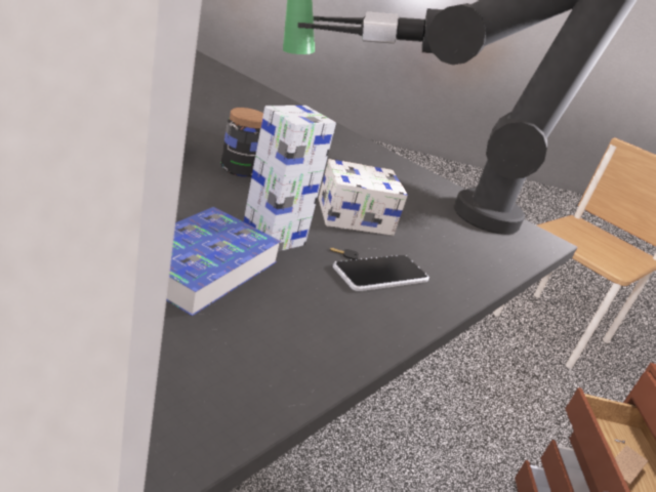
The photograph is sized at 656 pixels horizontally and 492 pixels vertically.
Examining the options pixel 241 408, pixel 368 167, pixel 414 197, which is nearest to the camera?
pixel 241 408

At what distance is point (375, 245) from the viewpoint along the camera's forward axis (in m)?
0.931

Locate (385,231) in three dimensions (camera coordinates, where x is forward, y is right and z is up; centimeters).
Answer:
(97.2, 10.1, 2.6)

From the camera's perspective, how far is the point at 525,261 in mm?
1015

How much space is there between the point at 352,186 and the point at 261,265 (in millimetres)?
230

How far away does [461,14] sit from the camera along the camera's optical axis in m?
1.030

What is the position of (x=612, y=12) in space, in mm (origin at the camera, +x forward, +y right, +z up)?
(908, 464, 381)

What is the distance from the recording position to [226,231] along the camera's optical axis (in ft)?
2.567

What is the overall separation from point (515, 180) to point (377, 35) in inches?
15.10

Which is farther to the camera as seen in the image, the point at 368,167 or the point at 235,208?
the point at 368,167

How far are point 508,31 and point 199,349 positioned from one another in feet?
2.652

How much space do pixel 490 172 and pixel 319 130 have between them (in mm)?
458

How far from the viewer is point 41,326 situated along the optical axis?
38.8cm

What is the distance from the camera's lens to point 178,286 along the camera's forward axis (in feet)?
2.167

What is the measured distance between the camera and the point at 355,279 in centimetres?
80.7

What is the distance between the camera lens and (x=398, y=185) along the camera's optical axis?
3.181 ft

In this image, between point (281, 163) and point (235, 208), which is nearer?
point (281, 163)
